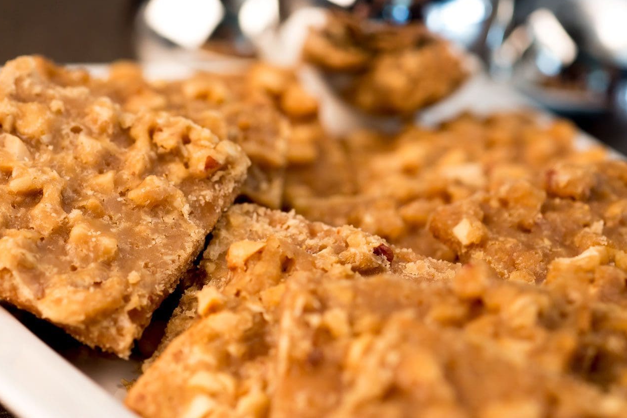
The distance between the lens and the silver ornament at pixel [206, 0] is 41 cm.
The image puts the square cookie bar at pixel [220, 117] at a depth of 31 cm.
Taking depth into account, the silver ornament at pixel [206, 0] and the square cookie bar at pixel [220, 117] are 11 cm apart.
